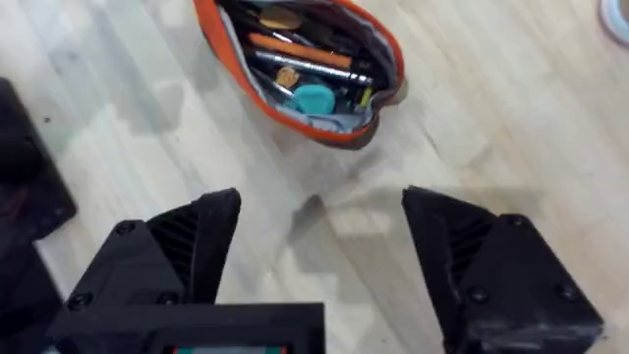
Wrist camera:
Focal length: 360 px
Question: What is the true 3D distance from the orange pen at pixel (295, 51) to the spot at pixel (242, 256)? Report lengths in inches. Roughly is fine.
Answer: 9

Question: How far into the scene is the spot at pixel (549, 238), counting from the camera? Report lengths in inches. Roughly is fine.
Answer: 13

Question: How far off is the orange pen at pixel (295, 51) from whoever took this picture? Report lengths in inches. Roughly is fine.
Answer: 13

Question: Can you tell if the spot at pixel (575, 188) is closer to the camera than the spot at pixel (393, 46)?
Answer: no

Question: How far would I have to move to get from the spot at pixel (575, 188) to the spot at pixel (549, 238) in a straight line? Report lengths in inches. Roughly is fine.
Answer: 2

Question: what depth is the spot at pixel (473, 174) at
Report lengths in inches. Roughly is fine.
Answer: 14

